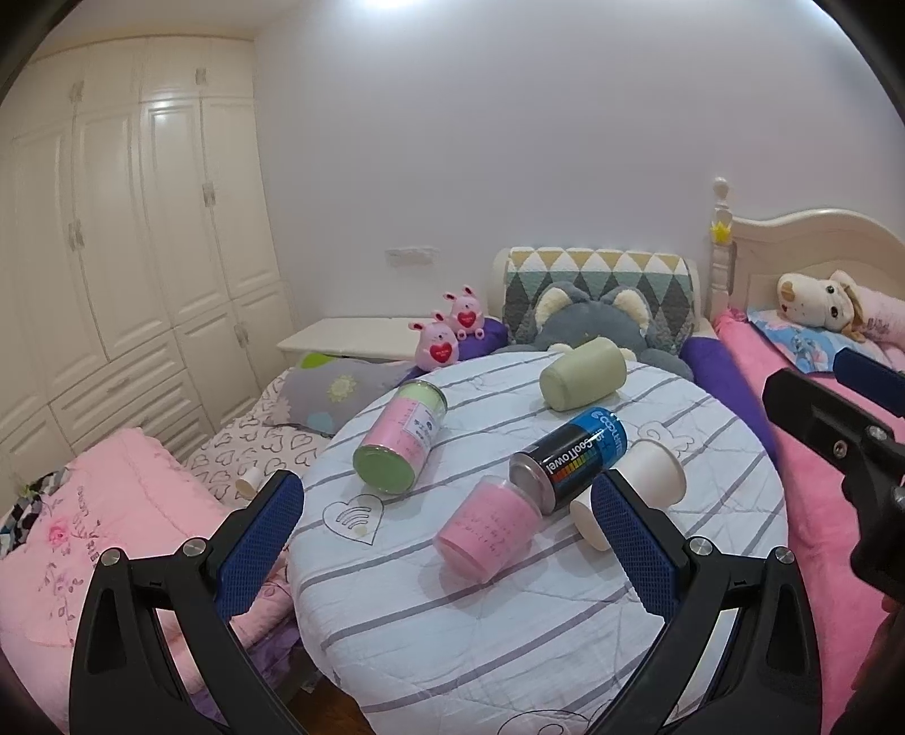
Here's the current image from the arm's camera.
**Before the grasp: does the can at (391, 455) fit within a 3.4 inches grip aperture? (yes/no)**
Yes.

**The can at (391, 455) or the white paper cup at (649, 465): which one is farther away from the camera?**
The can.

